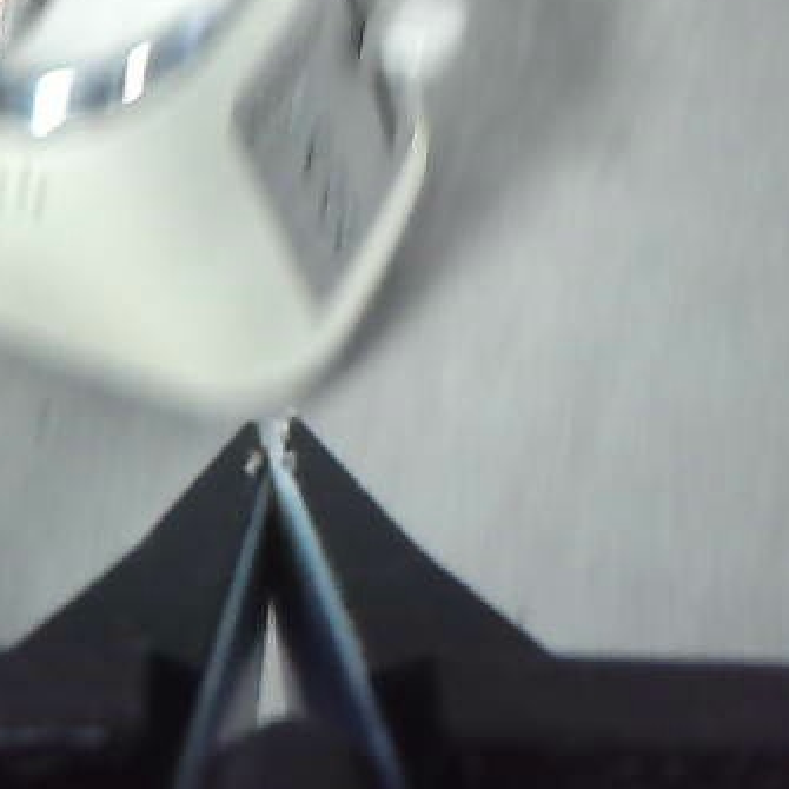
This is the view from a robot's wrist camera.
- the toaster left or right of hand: left
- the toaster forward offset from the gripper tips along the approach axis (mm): 156
